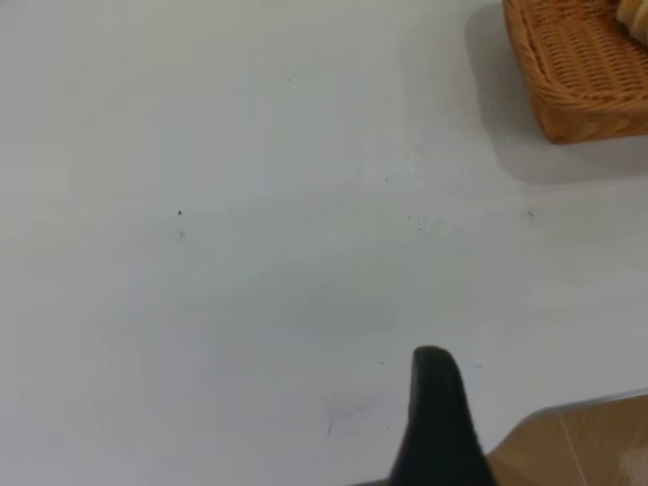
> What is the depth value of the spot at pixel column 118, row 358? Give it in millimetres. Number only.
449
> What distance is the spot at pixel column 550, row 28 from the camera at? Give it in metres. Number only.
0.546
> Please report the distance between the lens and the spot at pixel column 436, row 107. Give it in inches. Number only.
21.1
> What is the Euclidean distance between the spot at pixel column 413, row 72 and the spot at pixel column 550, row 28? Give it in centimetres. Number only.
12.3
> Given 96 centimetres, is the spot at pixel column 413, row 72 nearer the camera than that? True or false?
True.
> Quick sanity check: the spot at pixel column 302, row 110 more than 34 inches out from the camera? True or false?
False.
